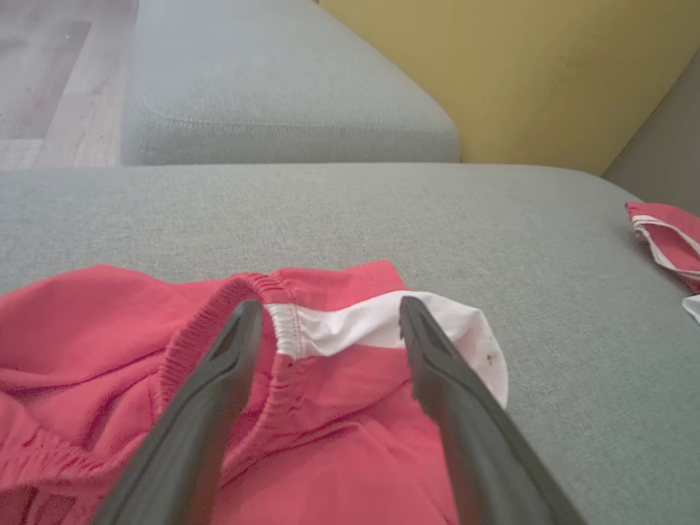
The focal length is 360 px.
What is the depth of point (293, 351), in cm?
13.2
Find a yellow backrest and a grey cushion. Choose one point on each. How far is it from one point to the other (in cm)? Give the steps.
Yellow backrest: pixel (550, 74), depth ≈ 54.5 cm
Grey cushion: pixel (261, 86), depth ≈ 54.0 cm
Offset in the image plane ≈ 45.1 cm
Depth offset = 54.5 − 54.0 = 0.5 cm
Total distance = √(offset in the image plane² + depth offset²) = √(45.1² + 0.5²) = 45.1 cm
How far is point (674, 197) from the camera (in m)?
0.64
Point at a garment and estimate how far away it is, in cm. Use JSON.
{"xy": [12, 405], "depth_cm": 12.5}
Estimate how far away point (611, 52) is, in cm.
51.4
